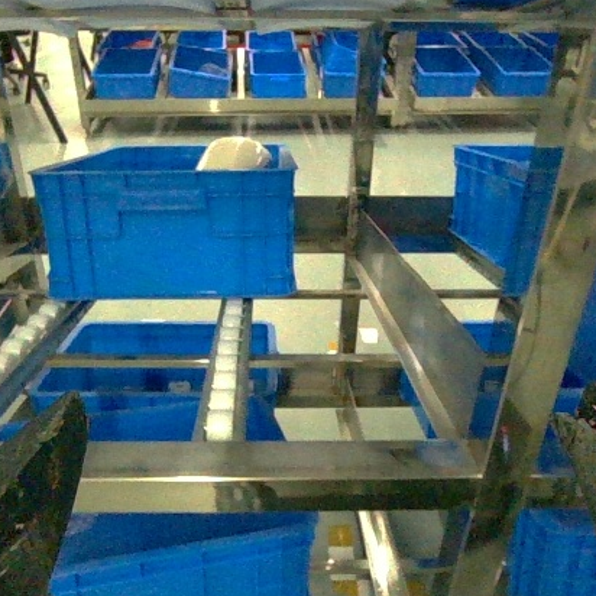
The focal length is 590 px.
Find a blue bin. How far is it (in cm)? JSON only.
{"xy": [141, 224], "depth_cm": 70.2}
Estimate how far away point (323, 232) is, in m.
1.126
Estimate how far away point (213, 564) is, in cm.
65.2
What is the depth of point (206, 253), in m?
0.720
